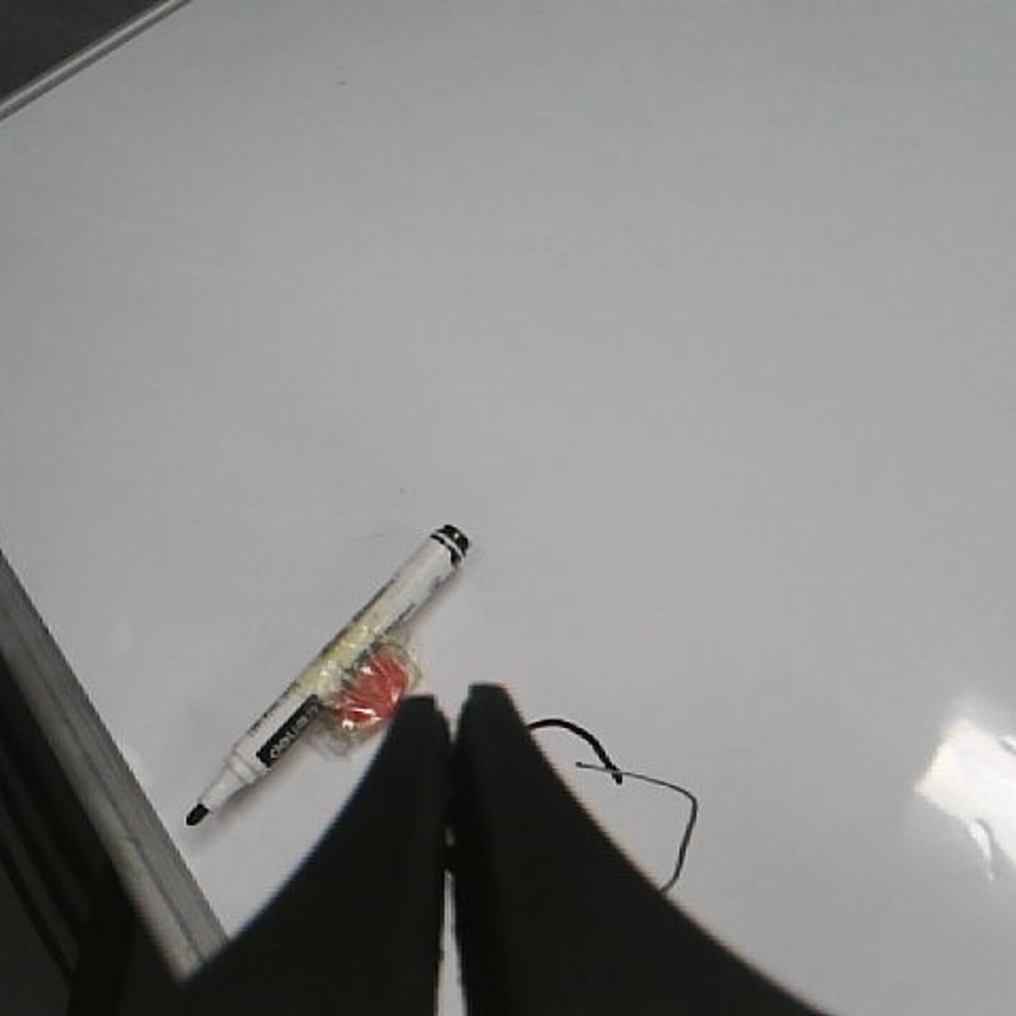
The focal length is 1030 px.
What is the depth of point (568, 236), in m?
0.50
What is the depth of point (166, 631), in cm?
41.9
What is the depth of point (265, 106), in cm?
60.9
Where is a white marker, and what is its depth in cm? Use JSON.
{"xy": [420, 576], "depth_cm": 39.3}
